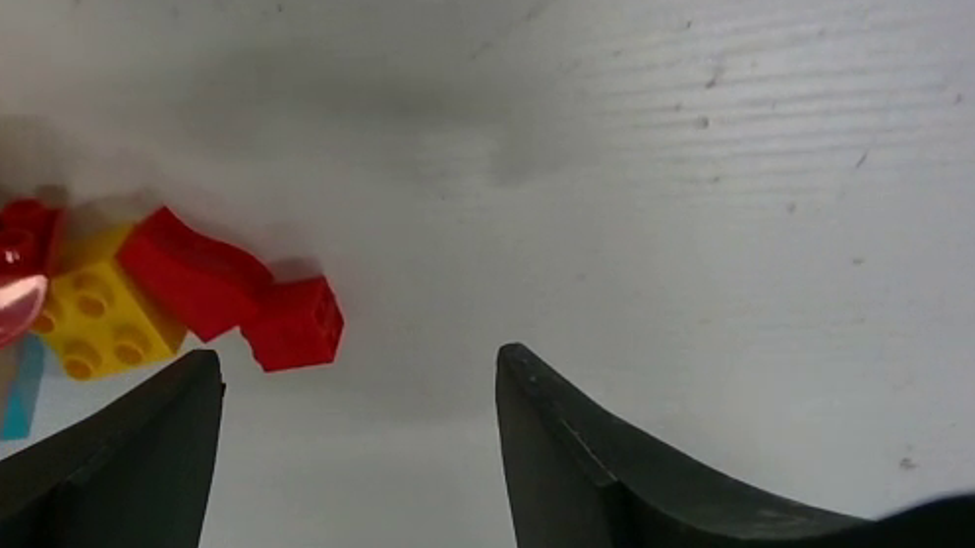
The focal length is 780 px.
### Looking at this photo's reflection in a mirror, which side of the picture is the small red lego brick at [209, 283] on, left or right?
Right

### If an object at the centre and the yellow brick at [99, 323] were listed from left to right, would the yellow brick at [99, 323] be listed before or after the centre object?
Before

